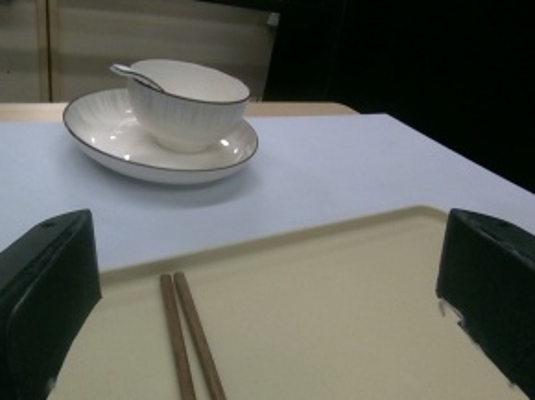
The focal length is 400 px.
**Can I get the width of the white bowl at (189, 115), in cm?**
10.0 cm

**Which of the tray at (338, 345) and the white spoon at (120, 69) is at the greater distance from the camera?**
The white spoon

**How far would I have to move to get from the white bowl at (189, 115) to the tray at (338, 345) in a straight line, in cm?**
21.0 cm

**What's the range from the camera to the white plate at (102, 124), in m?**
0.396 m

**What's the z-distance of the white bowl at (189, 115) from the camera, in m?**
0.333 m

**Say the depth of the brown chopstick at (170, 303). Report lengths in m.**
0.226 m

